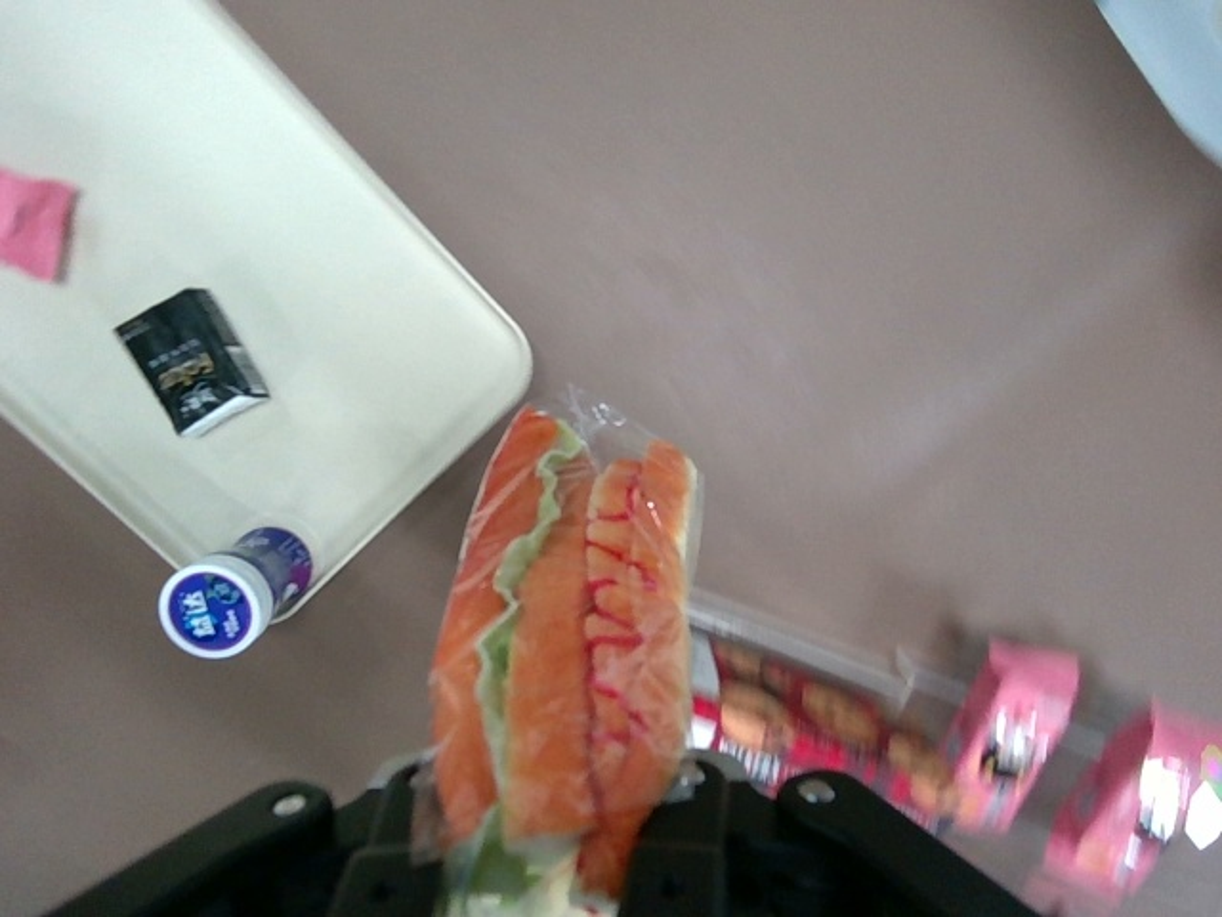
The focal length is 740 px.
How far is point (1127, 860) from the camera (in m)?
0.459
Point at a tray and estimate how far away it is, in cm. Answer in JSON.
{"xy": [218, 186], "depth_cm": 43.4}
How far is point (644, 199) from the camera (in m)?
0.444
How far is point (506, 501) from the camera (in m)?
0.142
